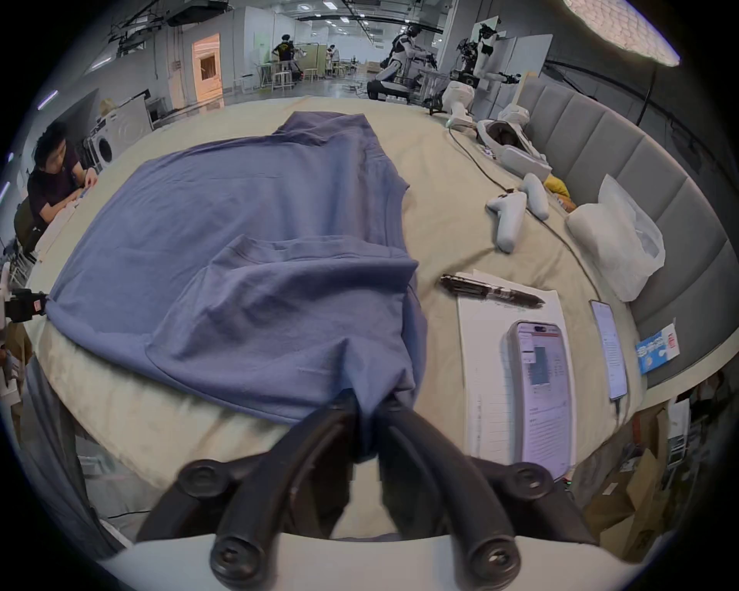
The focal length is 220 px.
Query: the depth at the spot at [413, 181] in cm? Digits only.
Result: 30.3
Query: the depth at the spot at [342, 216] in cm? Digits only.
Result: 21.9
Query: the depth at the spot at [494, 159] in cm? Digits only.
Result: 44.6
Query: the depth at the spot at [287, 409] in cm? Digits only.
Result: 12.7
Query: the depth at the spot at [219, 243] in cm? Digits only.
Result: 19.7
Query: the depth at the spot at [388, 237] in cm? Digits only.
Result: 22.5
